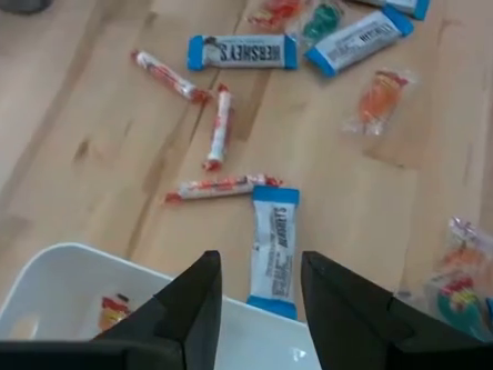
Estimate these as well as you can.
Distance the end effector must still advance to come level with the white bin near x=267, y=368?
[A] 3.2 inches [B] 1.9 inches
[A] 3.2 inches
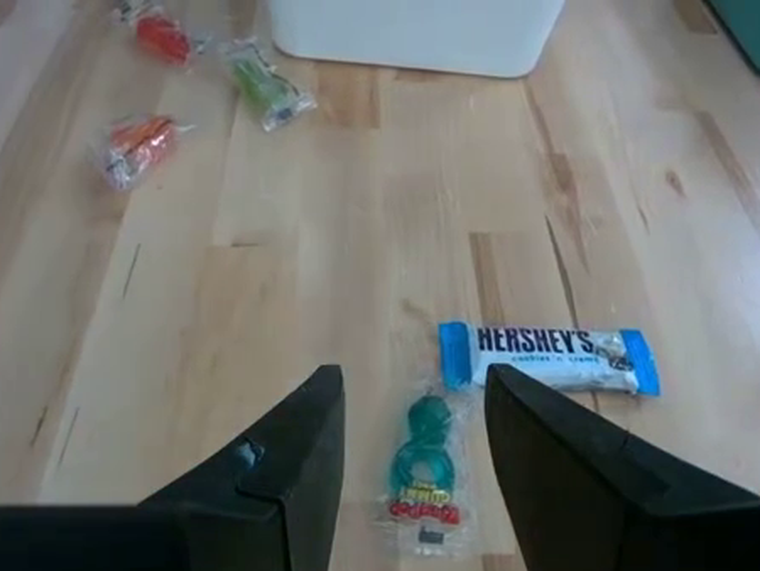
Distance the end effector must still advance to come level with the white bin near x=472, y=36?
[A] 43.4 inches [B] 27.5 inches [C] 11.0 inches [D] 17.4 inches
[C] 11.0 inches
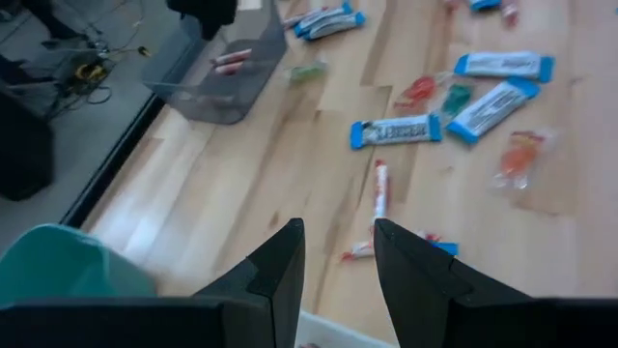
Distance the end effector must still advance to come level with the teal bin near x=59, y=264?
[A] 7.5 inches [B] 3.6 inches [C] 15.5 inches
[A] 7.5 inches
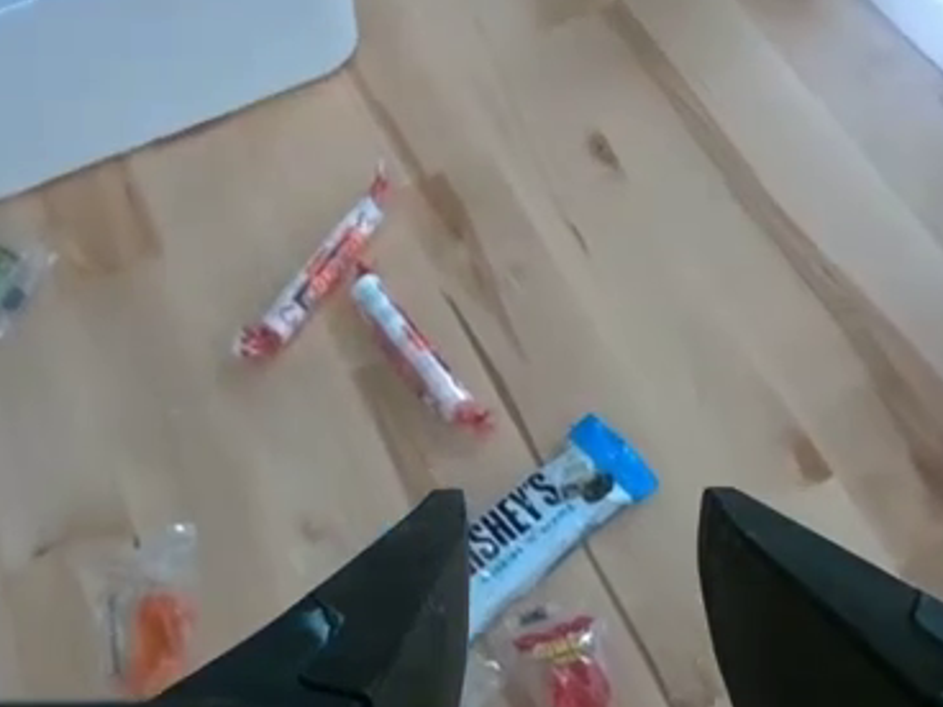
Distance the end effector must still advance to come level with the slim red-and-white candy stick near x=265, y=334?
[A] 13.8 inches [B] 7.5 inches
[B] 7.5 inches
